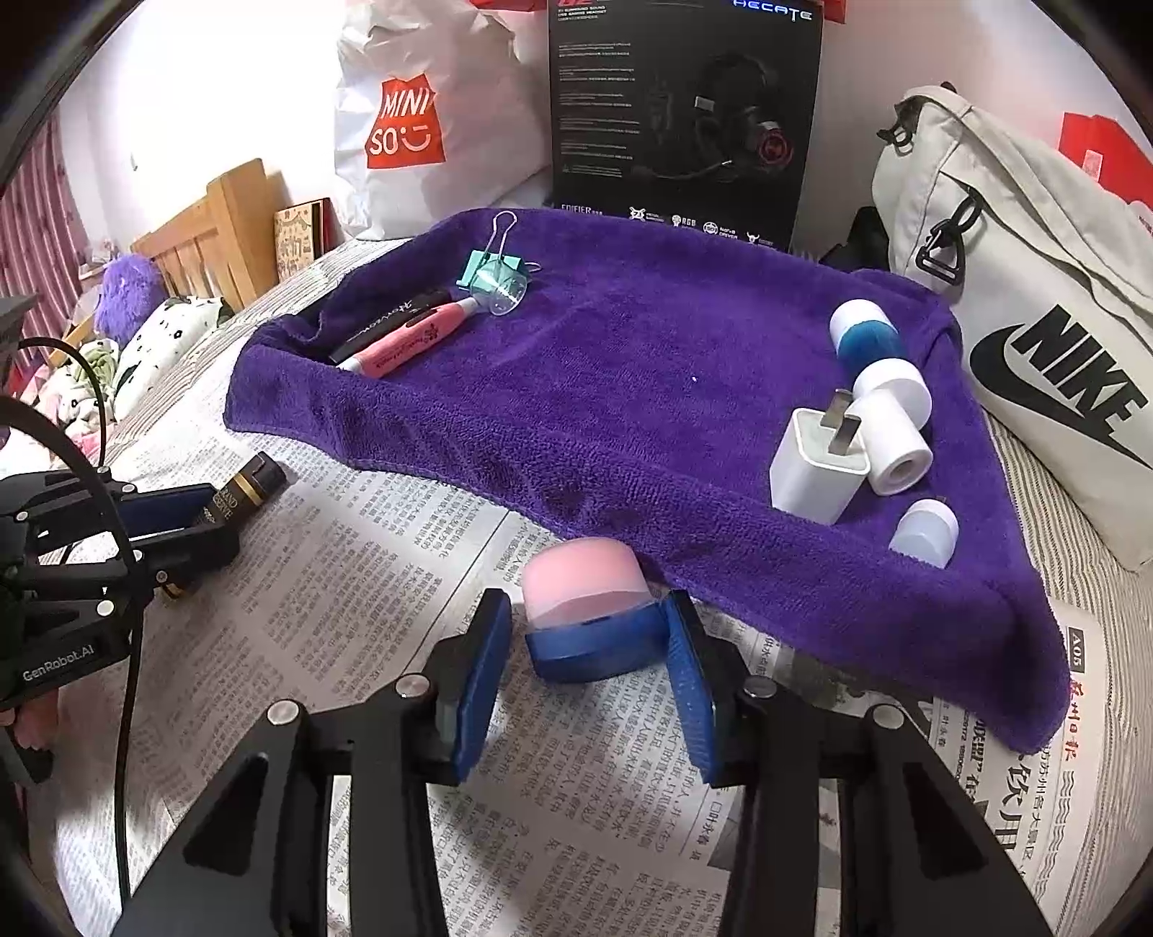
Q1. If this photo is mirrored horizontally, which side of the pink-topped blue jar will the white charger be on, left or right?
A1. left

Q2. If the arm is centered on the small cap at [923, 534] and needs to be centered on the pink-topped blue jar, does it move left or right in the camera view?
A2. left

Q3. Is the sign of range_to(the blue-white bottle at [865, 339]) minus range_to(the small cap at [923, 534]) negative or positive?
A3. positive

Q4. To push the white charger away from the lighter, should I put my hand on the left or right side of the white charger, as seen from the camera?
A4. left

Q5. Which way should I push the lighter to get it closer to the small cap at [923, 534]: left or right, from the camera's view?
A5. right

